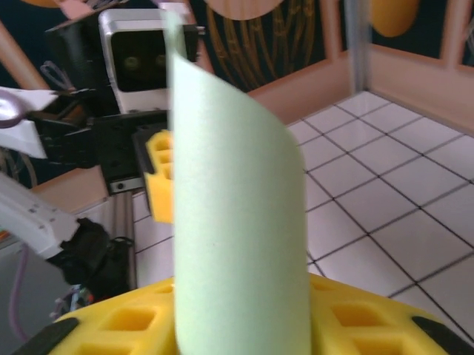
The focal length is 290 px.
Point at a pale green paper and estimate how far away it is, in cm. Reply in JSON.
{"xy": [242, 279], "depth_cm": 5.4}
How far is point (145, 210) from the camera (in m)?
0.702
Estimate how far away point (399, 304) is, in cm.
6.8
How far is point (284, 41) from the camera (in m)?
0.730
